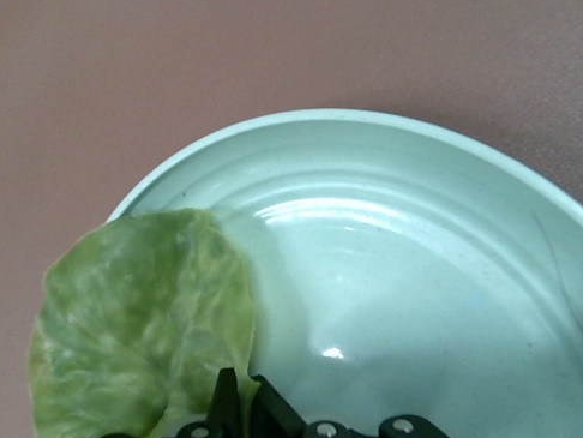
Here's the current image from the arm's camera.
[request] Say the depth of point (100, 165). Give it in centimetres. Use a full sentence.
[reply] The distance from the camera to point (100, 165) is 20cm.
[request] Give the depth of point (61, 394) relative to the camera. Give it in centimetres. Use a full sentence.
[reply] The z-distance from the camera to point (61, 394) is 15cm.
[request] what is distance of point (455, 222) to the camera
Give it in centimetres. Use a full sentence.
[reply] From where the picture was taken, point (455, 222) is about 13cm away.
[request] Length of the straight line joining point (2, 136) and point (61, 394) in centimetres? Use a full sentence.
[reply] The distance separating point (2, 136) and point (61, 394) is roughly 15cm.
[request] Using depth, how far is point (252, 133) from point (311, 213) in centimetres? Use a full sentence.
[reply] The real-world distance between point (252, 133) and point (311, 213) is approximately 3cm.
